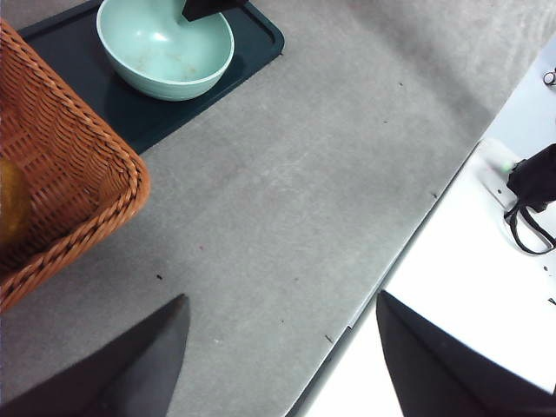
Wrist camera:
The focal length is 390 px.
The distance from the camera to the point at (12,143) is 12.9 inches.
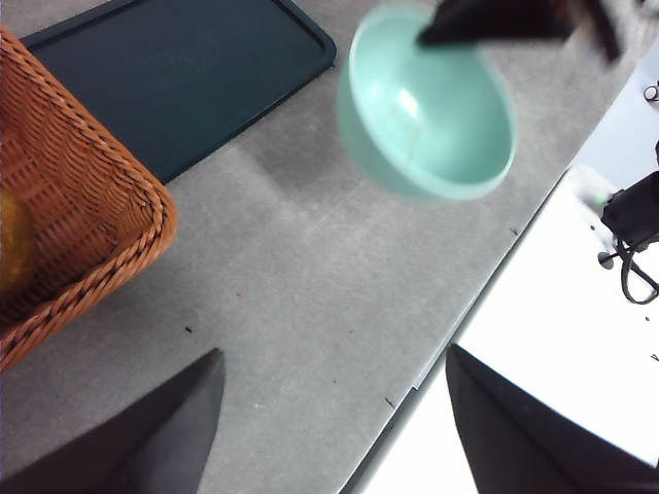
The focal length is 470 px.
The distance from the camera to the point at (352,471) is 12.9 inches.
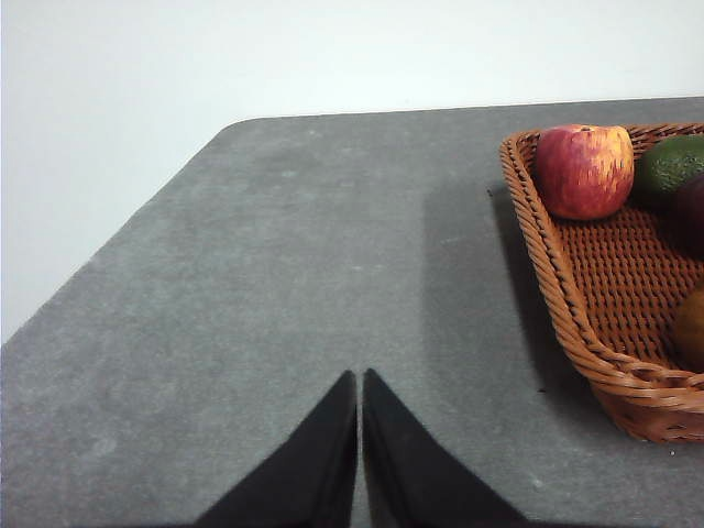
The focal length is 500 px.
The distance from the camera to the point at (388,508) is 3.4 inches.
